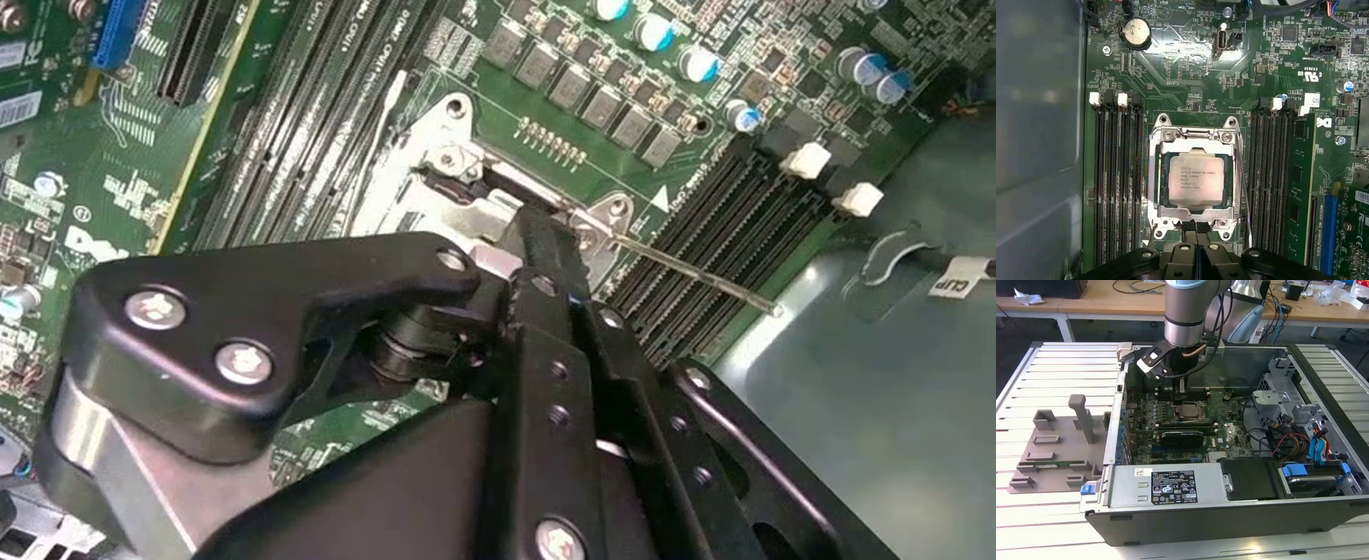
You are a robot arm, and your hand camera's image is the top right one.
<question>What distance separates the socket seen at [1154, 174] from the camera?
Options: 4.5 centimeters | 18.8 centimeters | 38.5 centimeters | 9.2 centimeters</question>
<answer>18.8 centimeters</answer>
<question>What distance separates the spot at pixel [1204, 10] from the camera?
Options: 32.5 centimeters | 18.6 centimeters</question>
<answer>18.6 centimeters</answer>
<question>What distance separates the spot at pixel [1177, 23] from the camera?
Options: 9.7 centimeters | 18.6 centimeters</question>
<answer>18.6 centimeters</answer>
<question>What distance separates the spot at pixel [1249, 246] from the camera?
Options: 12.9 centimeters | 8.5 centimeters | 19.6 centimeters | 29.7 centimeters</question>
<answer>19.6 centimeters</answer>
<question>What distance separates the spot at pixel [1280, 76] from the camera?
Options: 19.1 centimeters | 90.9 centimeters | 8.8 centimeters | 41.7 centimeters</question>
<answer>19.1 centimeters</answer>
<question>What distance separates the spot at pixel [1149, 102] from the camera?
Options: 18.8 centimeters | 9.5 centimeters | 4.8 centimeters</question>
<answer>18.8 centimeters</answer>
